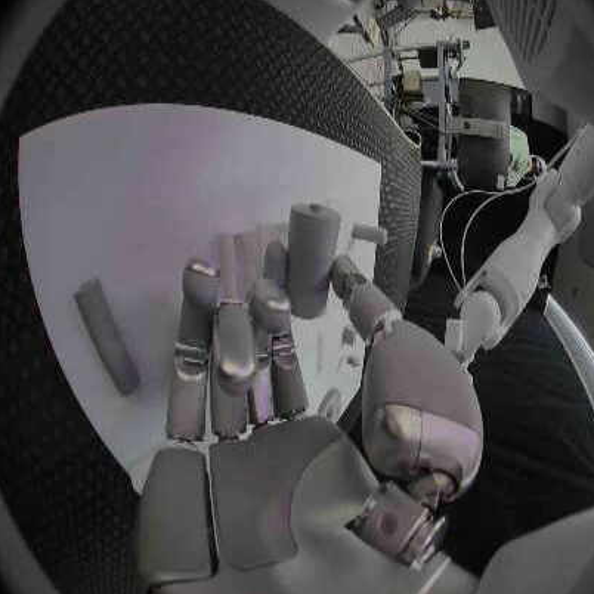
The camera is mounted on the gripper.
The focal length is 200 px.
Where along the depth axis is the surface at x=263, y=186, counting from the camera? (Unit: mm) Answer in JSON.
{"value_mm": 138}
What depth would a depth sensor at the camera report for the surface at x=152, y=188? (Unit: mm) Answer in JSON.
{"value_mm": 86}
I need to know if the surface at x=350, y=243 is closer than 400 millimetres to the camera. Answer in JSON.
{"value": true}
Please determine how far apart the surface at x=349, y=213 and the surface at x=263, y=186 are. (Unit: mm) Answer in JSON.
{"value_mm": 127}
Report the depth value at the surface at x=349, y=213. (Unit: mm) Answer in JSON.
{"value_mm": 228}
